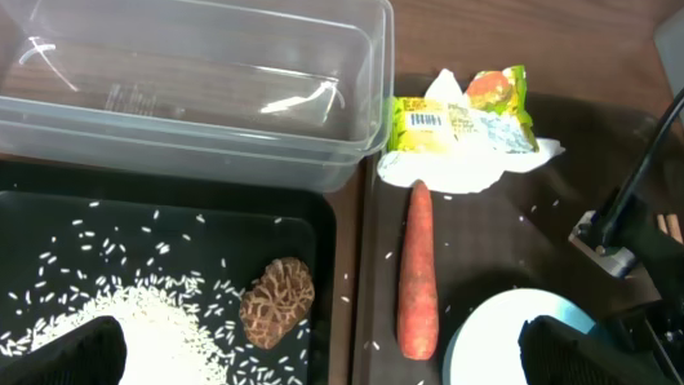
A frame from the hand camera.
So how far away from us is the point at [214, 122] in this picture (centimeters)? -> 35.1 centimeters
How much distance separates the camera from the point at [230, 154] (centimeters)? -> 27.2 centimeters
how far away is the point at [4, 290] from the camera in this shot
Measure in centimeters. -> 27.9 centimeters
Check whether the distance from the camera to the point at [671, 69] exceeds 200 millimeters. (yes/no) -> yes
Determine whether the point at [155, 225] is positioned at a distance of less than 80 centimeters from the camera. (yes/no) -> yes
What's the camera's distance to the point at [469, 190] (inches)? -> 14.1 inches
